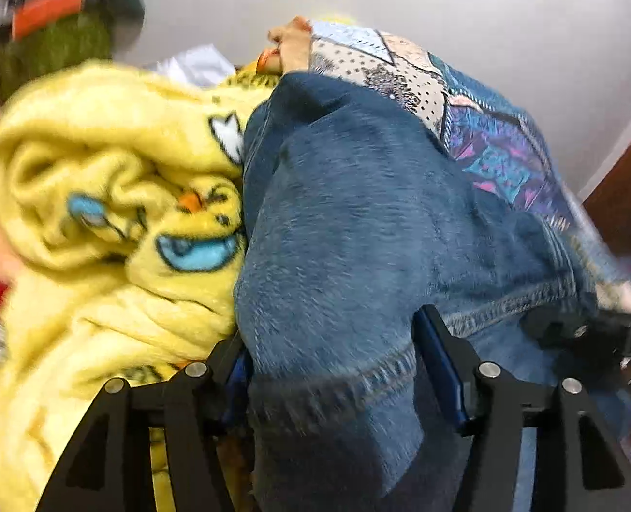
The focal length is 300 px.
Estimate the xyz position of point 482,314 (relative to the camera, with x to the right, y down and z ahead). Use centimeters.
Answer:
(8.0, 3.0, 12.6)

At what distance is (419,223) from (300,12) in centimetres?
122.8

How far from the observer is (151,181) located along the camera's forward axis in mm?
165

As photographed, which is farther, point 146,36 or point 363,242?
point 146,36

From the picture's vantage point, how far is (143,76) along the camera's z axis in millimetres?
180

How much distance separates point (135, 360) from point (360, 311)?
0.430 feet

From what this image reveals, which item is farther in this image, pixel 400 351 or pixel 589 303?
pixel 589 303

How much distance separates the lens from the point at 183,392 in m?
0.068

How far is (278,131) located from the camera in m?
0.135

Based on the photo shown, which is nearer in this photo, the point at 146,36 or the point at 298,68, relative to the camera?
the point at 298,68

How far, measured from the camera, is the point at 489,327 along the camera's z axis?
0.126 m

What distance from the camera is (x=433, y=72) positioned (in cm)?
41.7

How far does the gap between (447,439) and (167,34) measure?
1467mm

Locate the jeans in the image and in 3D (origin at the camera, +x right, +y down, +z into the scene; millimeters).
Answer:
[366,225], at (18, -11, 102)

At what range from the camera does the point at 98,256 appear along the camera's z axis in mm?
159

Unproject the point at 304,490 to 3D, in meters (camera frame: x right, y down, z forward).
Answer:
(-0.005, 0.071, 0.068)

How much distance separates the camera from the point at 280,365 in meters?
0.081

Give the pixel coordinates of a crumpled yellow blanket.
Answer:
[115, 216]

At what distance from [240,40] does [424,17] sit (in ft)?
2.563
